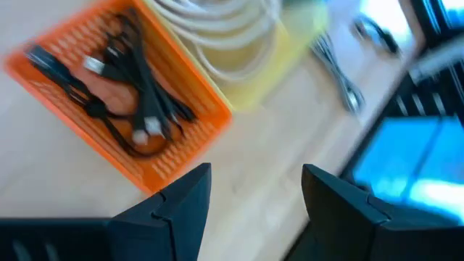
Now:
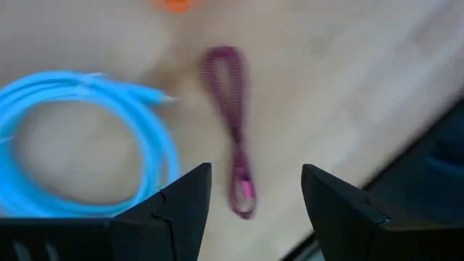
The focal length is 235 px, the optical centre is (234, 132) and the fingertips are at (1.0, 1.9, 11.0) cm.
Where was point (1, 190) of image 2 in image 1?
out of view
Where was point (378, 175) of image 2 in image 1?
[285, 258]
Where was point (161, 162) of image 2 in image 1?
out of view
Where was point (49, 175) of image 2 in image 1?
out of view
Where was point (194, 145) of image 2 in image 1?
out of view
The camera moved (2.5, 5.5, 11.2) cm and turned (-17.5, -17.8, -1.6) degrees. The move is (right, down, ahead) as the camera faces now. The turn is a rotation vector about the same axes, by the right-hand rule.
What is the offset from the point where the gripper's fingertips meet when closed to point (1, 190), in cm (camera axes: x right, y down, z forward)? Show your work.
Match in image 1: out of view, so can't triangulate
Estimated depth ≈ 17.5 cm
Right of the camera ≈ -17.5 cm
Down from the camera ≈ 4.3 cm
From the fingertips = (right, down, depth) − fingertips = (-17.5, 4.3, 17.5) − (1.0, 1.9, 11.0) = (-18.5, 2.4, 6.5) cm
Between the fingers? no
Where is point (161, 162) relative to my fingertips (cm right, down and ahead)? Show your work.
Match in image 1: out of view, so can't triangulate
Estimated depth ≈ 18.5 cm
Right of the camera = (x − centre x) × depth ÷ focal length = (161 − 234) × 18.5 ÷ 235 = -5.7 cm
Down from the camera = (y − centre y) × depth ÷ focal length = (162 − 132) × 18.5 ÷ 235 = 2.4 cm
From the fingertips = (right, down, depth) − fingertips = (-5.7, 2.4, 18.5) − (1.0, 1.9, 11.0) = (-6.7, 0.5, 7.5) cm
Between the fingers? no
